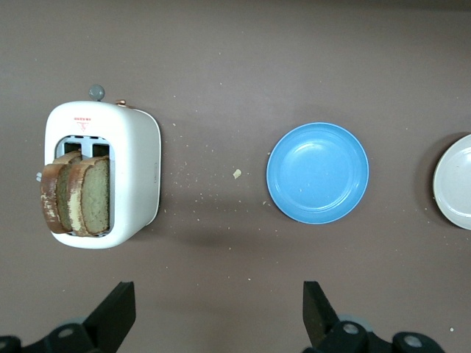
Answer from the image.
In reality, the blue plate is 0.198 m wide.
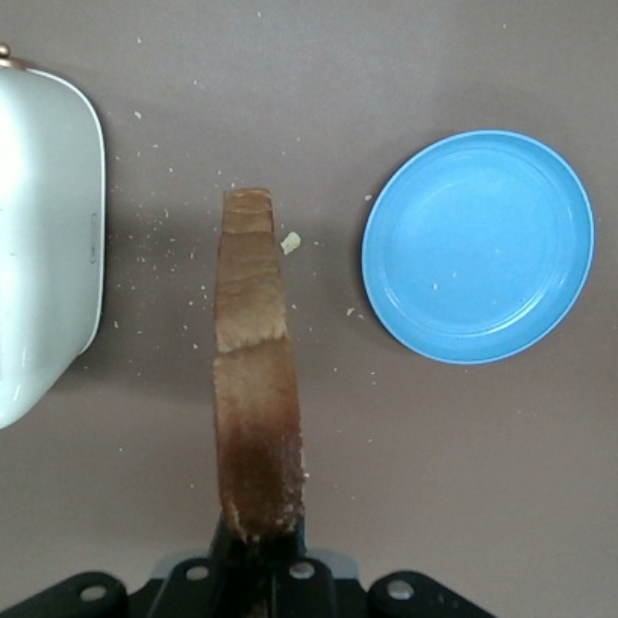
In reality, the tan top bread slice @ (x=256, y=396) is 0.018 m wide.
